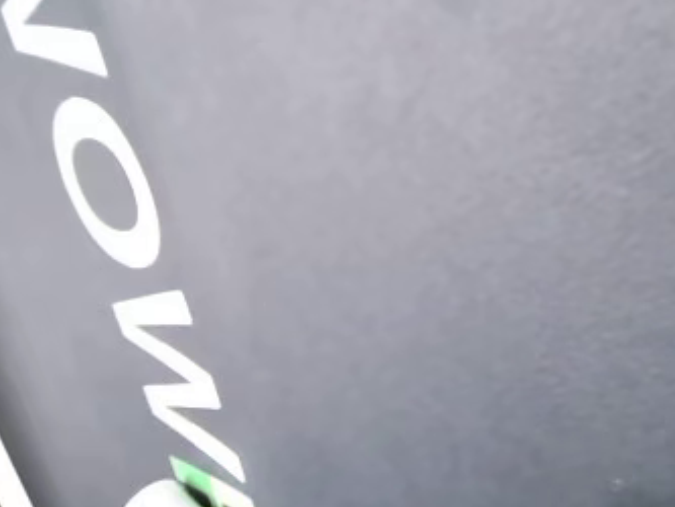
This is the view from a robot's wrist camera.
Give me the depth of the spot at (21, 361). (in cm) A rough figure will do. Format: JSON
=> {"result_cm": 26}
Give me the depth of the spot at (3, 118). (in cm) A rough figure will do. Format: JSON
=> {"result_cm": 19}
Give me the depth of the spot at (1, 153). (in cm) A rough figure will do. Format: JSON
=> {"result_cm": 20}
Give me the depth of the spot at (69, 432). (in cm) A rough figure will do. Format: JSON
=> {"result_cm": 26}
